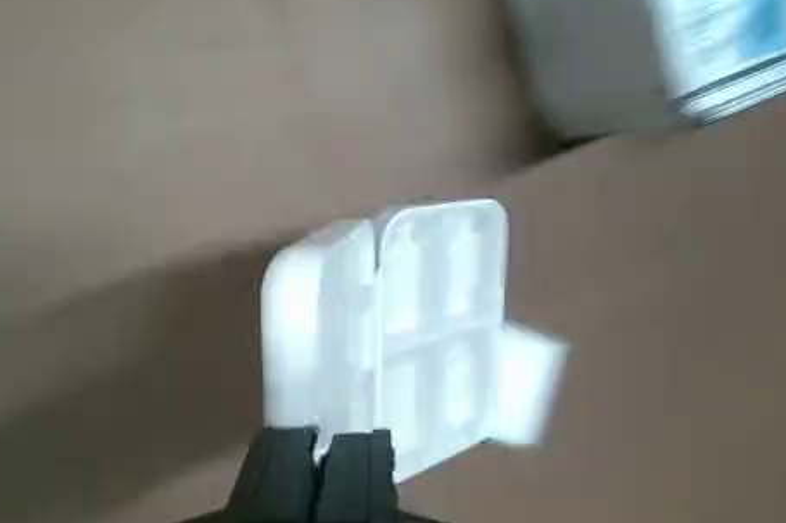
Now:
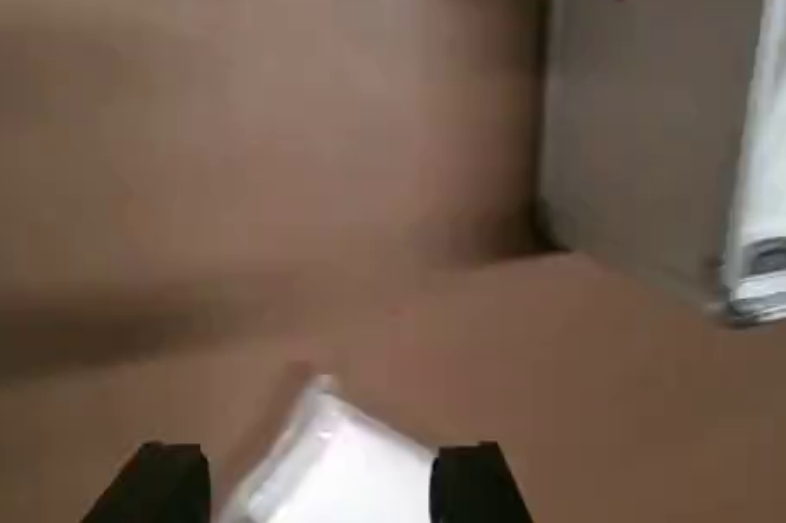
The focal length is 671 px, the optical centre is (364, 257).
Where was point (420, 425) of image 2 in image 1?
[504, 312]
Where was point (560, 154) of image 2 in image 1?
[541, 71]
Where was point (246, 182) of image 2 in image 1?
[329, 152]
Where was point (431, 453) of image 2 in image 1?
[518, 332]
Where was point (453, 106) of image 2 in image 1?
[455, 62]
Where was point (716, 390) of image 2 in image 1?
[727, 236]
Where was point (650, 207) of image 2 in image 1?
[613, 75]
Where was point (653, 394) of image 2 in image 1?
[677, 249]
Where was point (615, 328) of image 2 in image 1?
[628, 202]
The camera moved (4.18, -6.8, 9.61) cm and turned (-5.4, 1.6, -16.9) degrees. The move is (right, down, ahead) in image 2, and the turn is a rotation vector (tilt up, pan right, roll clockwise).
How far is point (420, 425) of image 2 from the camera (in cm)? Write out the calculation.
In image 1: (504, 312)
Lens distortion: small
Without the rotation = (504, 312) rotated by (5.4, -1.6, 16.9) degrees = (471, 285)
Parallax in y = 285 - 425 = -140 px
Pixels from centre = 285 - 257 = 28 px
Depth = (focal length * move down - pixels from centre * move ahead) / parallax = (671 * (-6.8) - 28 * 9.61) / (-140) = (-4562.8 - 269.08) / (-140) = -4831.88 / (-140) = 34.5 cm
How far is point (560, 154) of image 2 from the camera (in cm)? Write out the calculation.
In image 1: (541, 71)
Lens distortion: small
Without the rotation = (541, 71) rotated by (5.4, -1.6, 16.9) degrees = (582, 62)
Parallax in y = 62 - 154 = -92 px
Pixels from centre = 62 - 257 = -195 px
Depth = (focal length * move down - pixels from centre * move ahead) / parallax = (671 * (-6.8) - (-195) * 9.61) / (-92) = (-4562.8 - (-1873.95)) / (-92) = -2688.85 / (-92) = 29.2 cm
